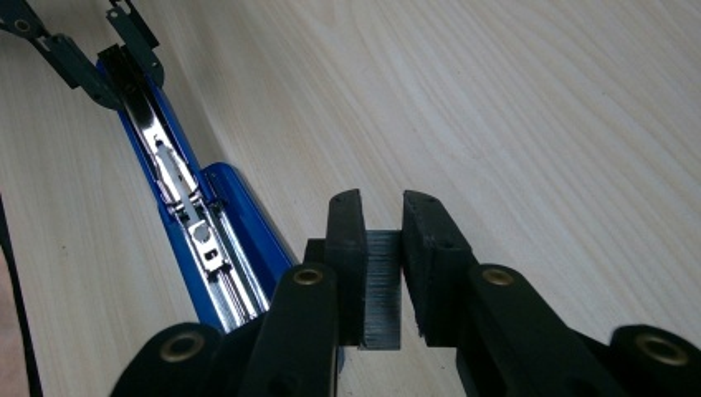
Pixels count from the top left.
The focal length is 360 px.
Measured from the camera, the farther of the point at column 465, row 288 and the point at column 339, row 17 is the point at column 339, row 17.
The depth of the point at column 61, row 27 is 26.0 cm.
The camera sees the point at column 187, row 252 at a depth of 18.8 cm.
The distance of the point at column 187, row 252 from the point at column 382, row 144 is about 12.3 cm.
Relative to the camera, the point at column 382, row 144 sits at a depth of 21.3 cm.
